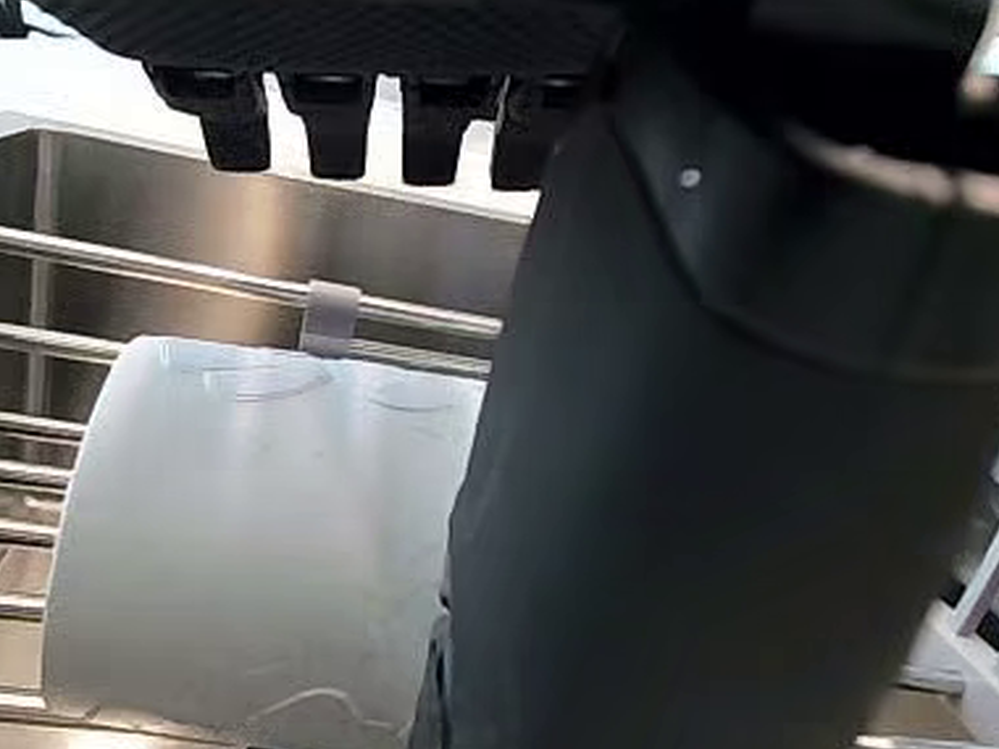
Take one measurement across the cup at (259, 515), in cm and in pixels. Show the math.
Physical size ≈ 6.2 cm
Opposite edges: (219, 733), (289, 353)
Apparent size = √((289 − 219)² + (733 − 353)²) = 386 px
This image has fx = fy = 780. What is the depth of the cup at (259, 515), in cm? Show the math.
Depth = focal length × physical size / apparent size = 780 × 6.2 / 386 = 12.5 cm
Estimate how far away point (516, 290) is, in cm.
6.2
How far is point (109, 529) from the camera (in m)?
0.118
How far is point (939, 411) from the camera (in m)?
0.043
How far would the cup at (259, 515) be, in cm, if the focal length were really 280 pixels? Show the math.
Depth = focal length × physical size / apparent size = 280 × 6.2 / 386 = 4.5 cm
